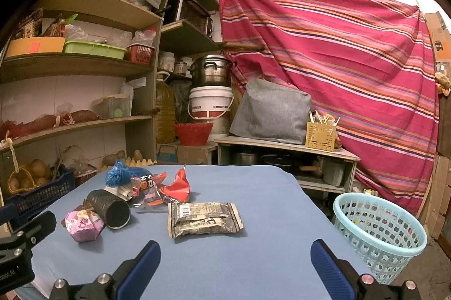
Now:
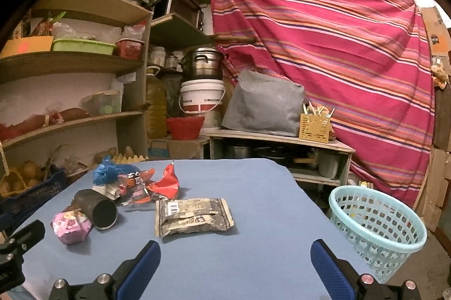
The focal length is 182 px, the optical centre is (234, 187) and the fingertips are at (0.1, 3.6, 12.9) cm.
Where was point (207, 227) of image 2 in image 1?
[217, 229]
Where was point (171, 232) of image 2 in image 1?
[183, 233]
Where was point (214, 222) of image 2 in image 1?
[225, 225]
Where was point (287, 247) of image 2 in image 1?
[290, 250]
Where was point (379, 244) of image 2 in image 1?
[380, 248]
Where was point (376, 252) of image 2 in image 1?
[377, 256]
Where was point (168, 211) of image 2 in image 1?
[180, 213]
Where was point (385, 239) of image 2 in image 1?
[386, 243]
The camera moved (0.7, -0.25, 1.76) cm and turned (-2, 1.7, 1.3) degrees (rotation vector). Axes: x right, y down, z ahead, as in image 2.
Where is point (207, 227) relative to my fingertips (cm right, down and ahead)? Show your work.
Match in image 1: (217, 229)
Lens distortion: small
Without the rotation = (217, 229) rotated by (2, -1.7, -1.3) degrees = (213, 223)
Disparity in x = 213 - 207 = 6 px, too small to triangulate
Depth by eye ≈ 26.2 cm
Right of the camera ≈ -4.1 cm
Down from the camera ≈ 5.9 cm
From the fingertips = (right, down, depth) - fingertips = (-4.1, 5.9, 26.2) - (0.1, 3.6, 12.9) = (-4.2, 2.3, 13.3) cm
Between the fingers? no
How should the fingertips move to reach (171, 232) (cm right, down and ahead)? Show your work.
Match in image 1: (183, 233)
Lens distortion: small
Without the rotation = (183, 233) rotated by (2, -1.7, -1.3) degrees = (179, 228)
Disparity in x = 179 - 171 = 8 px, too small to triangulate
Depth by eye ≈ 24.6 cm
Right of the camera ≈ -9.2 cm
Down from the camera ≈ 6.5 cm
From the fingertips = (right, down, depth) - fingertips = (-9.2, 6.5, 24.6) - (0.1, 3.6, 12.9) = (-9.3, 2.9, 11.7) cm
Between the fingers? no
